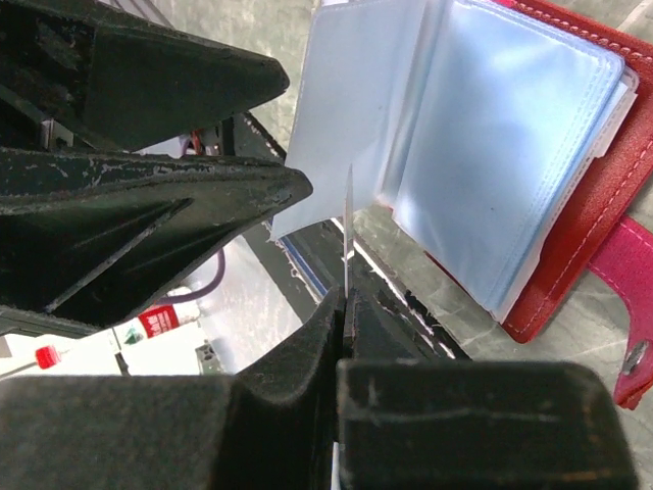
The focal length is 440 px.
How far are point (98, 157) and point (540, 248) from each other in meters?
0.127

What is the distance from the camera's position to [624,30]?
0.105m

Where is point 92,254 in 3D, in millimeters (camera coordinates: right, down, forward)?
(-64, 3, 128)

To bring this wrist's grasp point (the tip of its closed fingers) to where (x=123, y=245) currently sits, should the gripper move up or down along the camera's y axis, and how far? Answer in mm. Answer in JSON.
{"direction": "up", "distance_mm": 18}

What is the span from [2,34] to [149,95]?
39 millimetres

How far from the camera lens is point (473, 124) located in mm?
142

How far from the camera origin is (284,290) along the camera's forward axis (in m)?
0.358

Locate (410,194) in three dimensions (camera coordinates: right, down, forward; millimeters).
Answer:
(35, -21, 180)

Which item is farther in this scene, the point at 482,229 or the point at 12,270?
the point at 482,229

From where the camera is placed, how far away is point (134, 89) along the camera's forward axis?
0.492 ft

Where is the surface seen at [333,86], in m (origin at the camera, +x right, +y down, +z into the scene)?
(0.002, -0.052, 0.146)

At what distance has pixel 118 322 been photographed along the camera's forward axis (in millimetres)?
145

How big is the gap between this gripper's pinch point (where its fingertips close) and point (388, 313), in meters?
0.101

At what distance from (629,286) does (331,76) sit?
111 millimetres

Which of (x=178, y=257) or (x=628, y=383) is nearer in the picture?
(x=628, y=383)

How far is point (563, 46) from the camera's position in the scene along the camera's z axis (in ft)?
0.360

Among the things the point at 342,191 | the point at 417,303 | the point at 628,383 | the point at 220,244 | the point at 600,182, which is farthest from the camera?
the point at 417,303

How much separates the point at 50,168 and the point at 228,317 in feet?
1.643

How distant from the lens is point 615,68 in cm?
10.0

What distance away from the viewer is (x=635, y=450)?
136mm

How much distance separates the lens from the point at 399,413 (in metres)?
0.031

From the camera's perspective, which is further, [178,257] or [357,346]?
[178,257]

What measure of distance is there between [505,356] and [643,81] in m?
0.114

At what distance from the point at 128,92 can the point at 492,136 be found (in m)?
0.119

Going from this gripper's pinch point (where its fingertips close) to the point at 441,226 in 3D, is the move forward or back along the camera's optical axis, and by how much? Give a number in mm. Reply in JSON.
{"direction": "forward", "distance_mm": 20}

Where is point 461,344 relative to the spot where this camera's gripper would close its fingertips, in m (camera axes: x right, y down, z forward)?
(0.054, 0.028, 0.049)

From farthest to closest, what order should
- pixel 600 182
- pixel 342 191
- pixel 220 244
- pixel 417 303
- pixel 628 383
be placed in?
pixel 417 303, pixel 342 191, pixel 220 244, pixel 600 182, pixel 628 383
